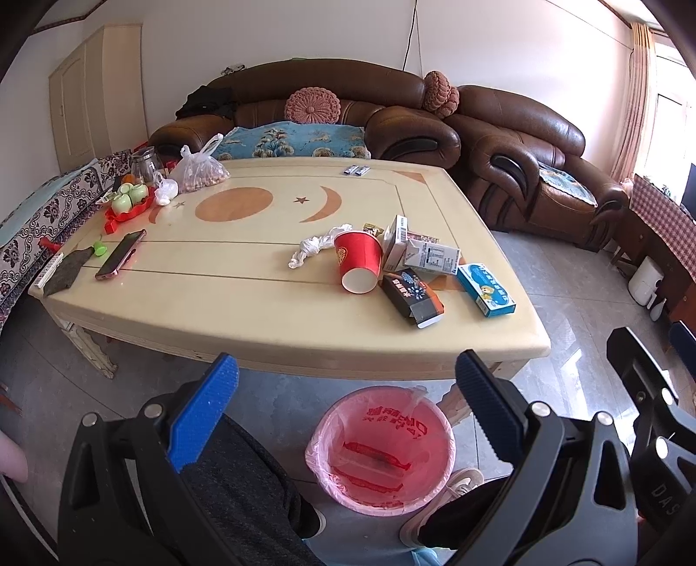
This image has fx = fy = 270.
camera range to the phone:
0.423 meters
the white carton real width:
0.045 meters
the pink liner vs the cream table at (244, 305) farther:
the pink liner
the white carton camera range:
0.389 meters
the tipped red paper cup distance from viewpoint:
0.377 meters
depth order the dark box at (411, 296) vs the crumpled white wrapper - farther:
the crumpled white wrapper
